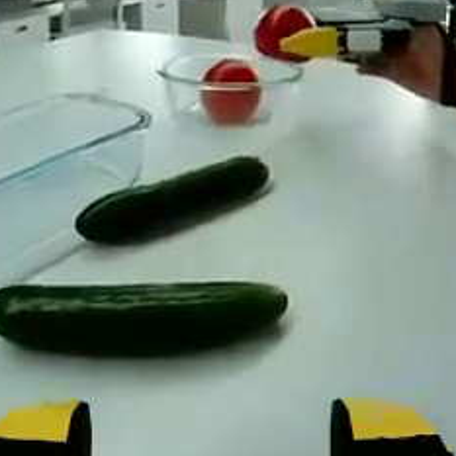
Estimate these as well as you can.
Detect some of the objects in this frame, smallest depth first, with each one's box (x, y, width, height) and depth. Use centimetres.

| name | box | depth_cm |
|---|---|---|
| green cucumber | [74, 157, 196, 88] | 28.0 |
| round glass bowl | [159, 53, 144, 76] | 43.7 |

